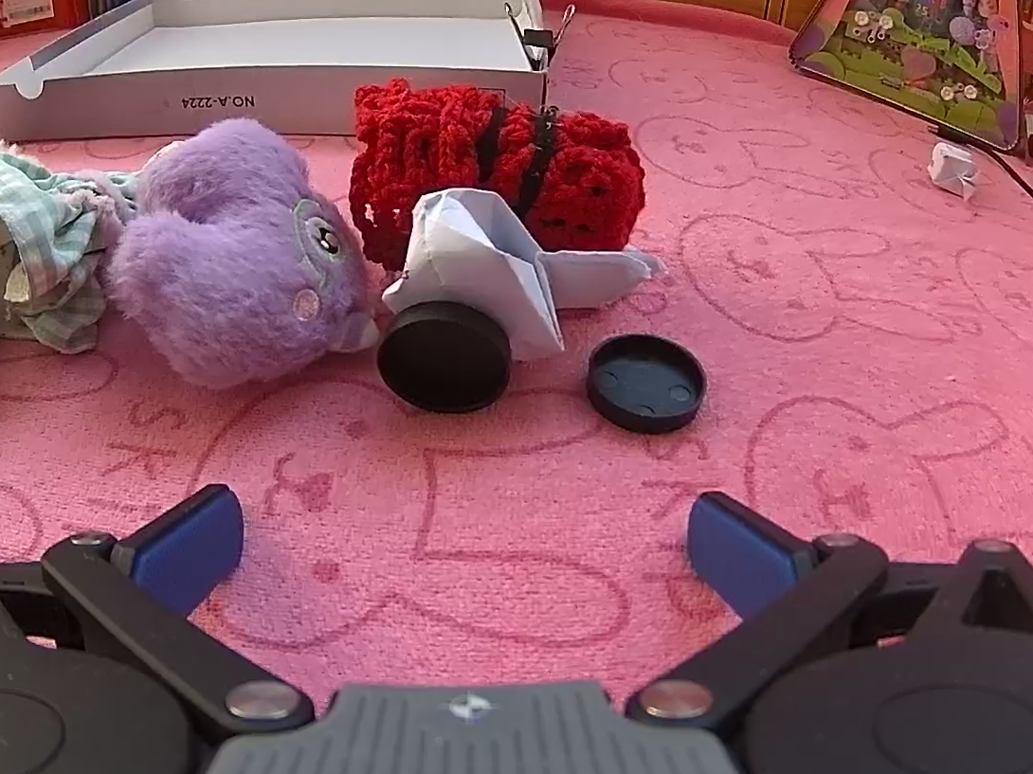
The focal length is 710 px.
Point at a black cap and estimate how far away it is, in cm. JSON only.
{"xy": [447, 357], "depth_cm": 17.2}
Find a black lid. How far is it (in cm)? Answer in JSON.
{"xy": [646, 384], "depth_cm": 19.1}
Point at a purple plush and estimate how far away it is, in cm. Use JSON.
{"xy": [239, 265], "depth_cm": 16.7}
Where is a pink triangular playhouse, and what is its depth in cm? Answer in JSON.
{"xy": [940, 0], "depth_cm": 36.5}
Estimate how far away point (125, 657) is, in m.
0.06
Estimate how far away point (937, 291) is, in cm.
23.8
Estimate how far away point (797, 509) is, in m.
0.16
